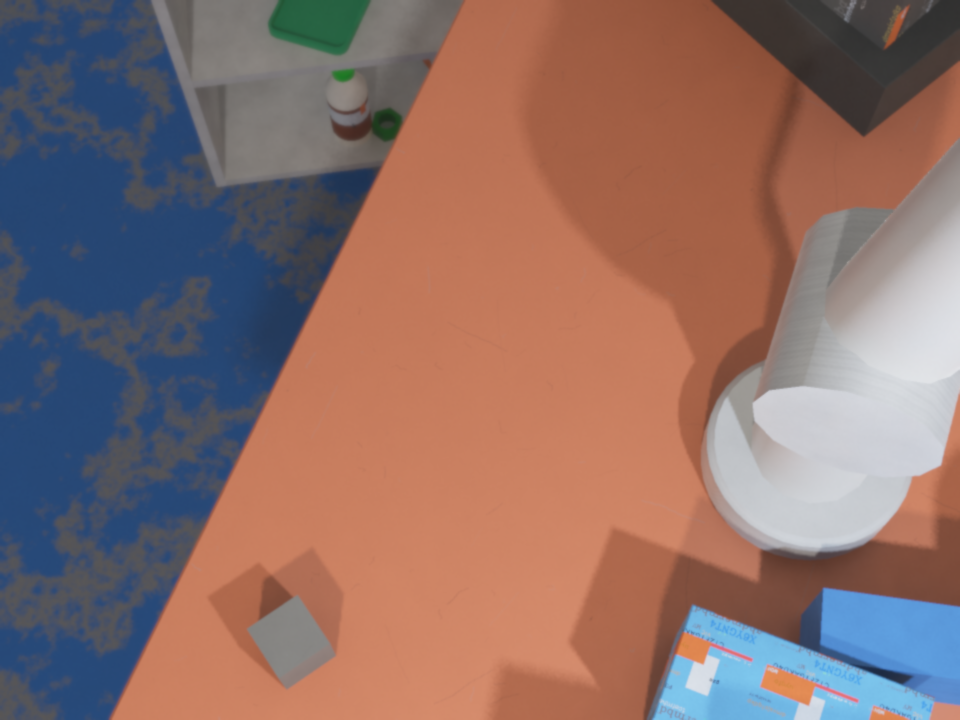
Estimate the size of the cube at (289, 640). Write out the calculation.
True size ≈ 4.2 cm
Edge pixels: (271, 612), (311, 672)
Size in the image = √((311 − 271)² + (672 − 612)²) = 72 px
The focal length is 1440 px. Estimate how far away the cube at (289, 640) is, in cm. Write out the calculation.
Distance = focal length × true size ÷ size in the image = 1440 × 4.2 ÷ 72 = 84.0 cm
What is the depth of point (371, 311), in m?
0.921
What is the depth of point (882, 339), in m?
0.635
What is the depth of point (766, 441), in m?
0.808
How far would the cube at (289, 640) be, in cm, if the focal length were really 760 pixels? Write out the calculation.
Distance = focal length × true size ÷ size in the image = 760 × 4.2 ÷ 72 = 44.3 cm
